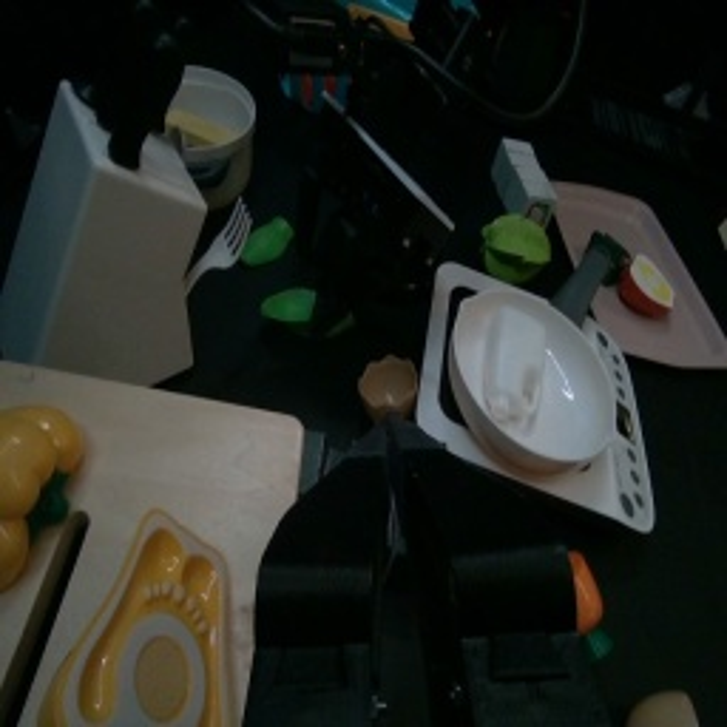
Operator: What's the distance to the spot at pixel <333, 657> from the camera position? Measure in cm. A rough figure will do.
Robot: approx. 7 centimetres
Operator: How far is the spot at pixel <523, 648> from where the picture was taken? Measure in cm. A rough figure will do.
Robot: approx. 7 centimetres
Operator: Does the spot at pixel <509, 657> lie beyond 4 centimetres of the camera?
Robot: yes
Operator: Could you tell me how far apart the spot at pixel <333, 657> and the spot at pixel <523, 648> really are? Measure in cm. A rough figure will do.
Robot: approx. 3 centimetres
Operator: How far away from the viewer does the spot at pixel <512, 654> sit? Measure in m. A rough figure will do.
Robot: approx. 0.07 metres
